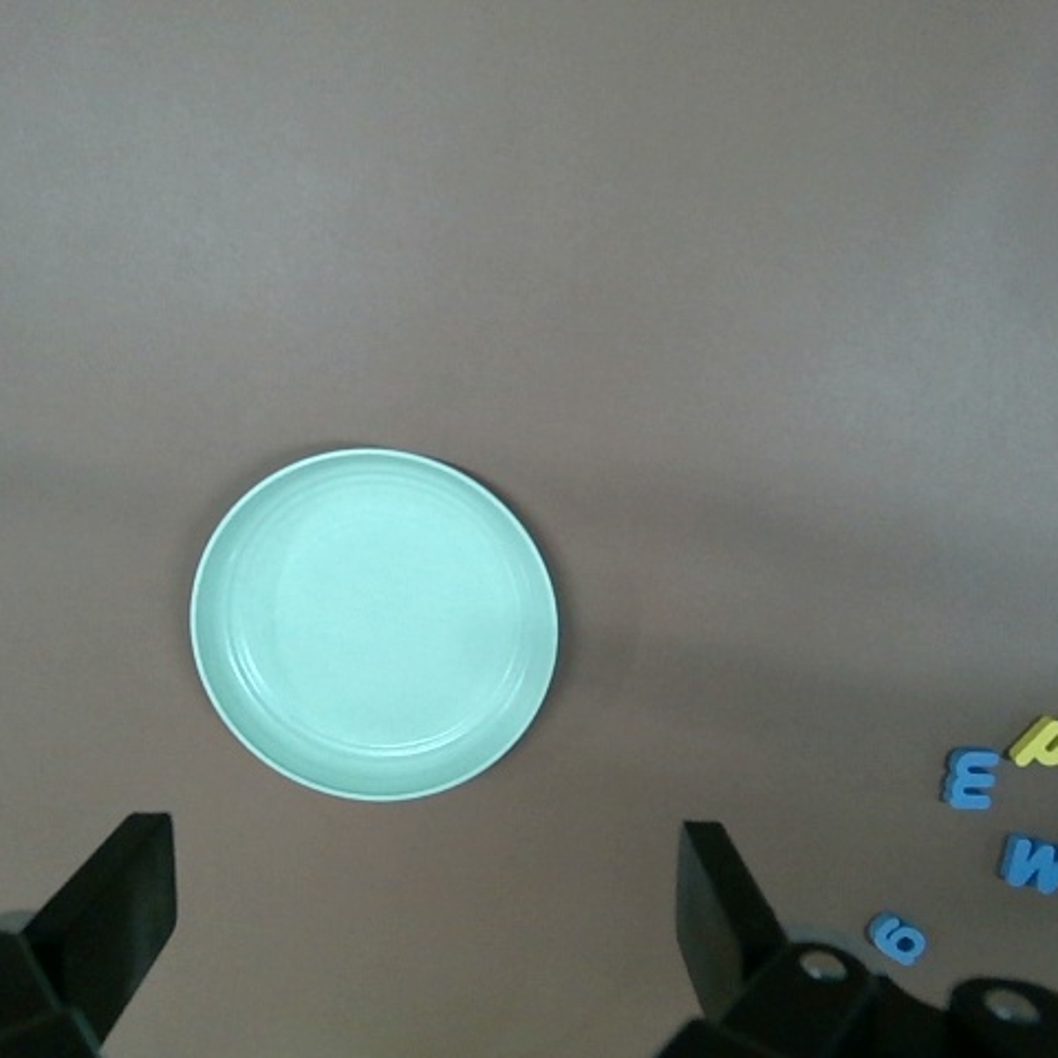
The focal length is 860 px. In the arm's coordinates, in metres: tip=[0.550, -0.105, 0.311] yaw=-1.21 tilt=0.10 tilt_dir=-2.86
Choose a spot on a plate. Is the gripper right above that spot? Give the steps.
Plate: pixel (375, 622)
Going straight down, the gripper lands at: (468, 545)
Offset right in the picture: about -0.053 m
Offset up in the picture: about -0.044 m
Picture right, in the arm's axes = (cos(yaw), sin(yaw)) = (cos(-1.21), sin(-1.21)) = (0.353, -0.936)
Picture up, in the arm's axes = (-sin(yaw), cos(yaw)) = (0.936, 0.353)
Move = offset right * picture right + offset up * picture up = -0.053 * (0.353, -0.936) + (-0.044) * (0.936, 0.353) = (-0.060, 0.034) m
Target = tip + move = (0.550, -0.105) + (-0.060, 0.034) = (0.490, -0.071) m
Length of the move = sqrt((-0.060)^2 + 0.034^2) = 0.069 m
Lined up (within 0.02 m)? 0.069 >= 0.02, so no
